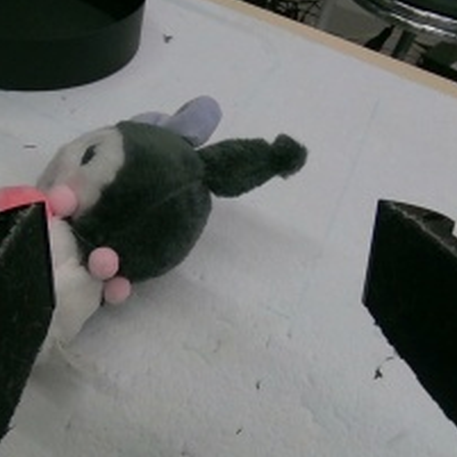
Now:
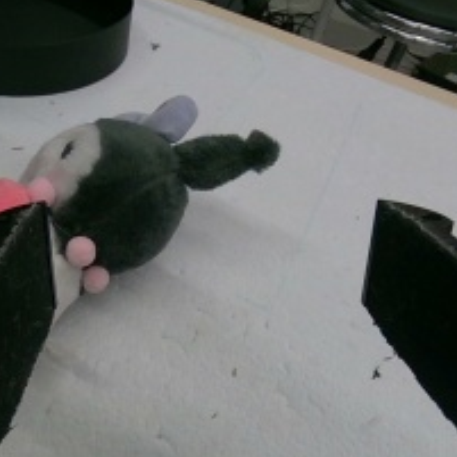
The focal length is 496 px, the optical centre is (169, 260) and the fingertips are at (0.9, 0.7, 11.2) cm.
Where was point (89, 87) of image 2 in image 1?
[102, 82]
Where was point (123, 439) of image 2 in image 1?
out of view
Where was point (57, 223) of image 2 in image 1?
[79, 233]
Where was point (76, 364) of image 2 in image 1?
[96, 377]
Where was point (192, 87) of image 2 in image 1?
[207, 82]
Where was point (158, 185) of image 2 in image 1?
[183, 193]
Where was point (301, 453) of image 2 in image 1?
out of view
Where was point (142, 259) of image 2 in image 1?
[164, 268]
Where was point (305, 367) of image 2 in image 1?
[330, 379]
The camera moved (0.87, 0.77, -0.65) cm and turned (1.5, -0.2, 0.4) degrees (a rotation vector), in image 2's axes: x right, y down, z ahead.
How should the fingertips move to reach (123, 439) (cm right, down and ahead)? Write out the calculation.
Same point in image 1: out of view, so can't triangulate
Depth by eye ≈ 16.1 cm
Right of the camera = (x - centre x) × depth / focal length = (123 - 169) × 16.1 / 496 = -1.5 cm
Down from the camera = (y - centre y) × depth / focal length = (439 - 260) × 16.1 / 496 = 5.8 cm
Offset = (right, down, depth) - fingertips = (-1.5, 5.8, 16.1) - (0.9, 0.7, 11.2) = (-2.4, 5.1, 4.9) cm
If I closed now, would that point be between the fingertips? no
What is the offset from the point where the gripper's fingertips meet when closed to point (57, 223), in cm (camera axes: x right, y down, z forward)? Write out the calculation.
Same point in image 1: (79, 233)
Lens distortion: small
Without the rotation = (79, 233) rotated by (-1.5, 0.2, -0.4) degrees = (81, 247)
Parallax in x = 81 - 57 = 24 px
Pixels from centre = 81 - 169 = -88 px
Depth = (focal length × move right - pixels from centre × move ahead) / parallax = (496 × 0.87 - (-88) × (-0.65)) / 24 = (431.52 - 57.2) / 24 = 374.32 / 24 = 15.6 cm
Right of the camera = (x - centre x) × depth / focal length = (57 - 169) × 15.6 / 496 = -3.5 cm
Down from the camera = (y - centre y) × depth / focal length = (223 - 260) × 15.6 / 496 = -1.2 cm
Offset = (right, down, depth) - fingertips = (-3.5, -1.2, 15.6) - (0.9, 0.7, 11.2) = (-4.4, -1.9, 4.4) cm
If I closed now, would that point be between the fingertips? no
